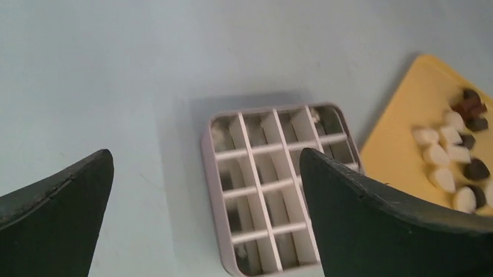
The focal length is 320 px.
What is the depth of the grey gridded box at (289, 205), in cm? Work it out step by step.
Real span ≈ 19.2 cm
Edge pixels: (272, 108), (301, 267)
Span in the image = sqrt((301 - 272)^2 + (267 - 108)^2) = 162 px
Distance from the camera = focal length * real span / span in the image = 320 * 19.2 / 162 = 37.9 cm
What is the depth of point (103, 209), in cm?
13.4
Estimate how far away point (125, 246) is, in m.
0.360
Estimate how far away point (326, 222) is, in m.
0.114
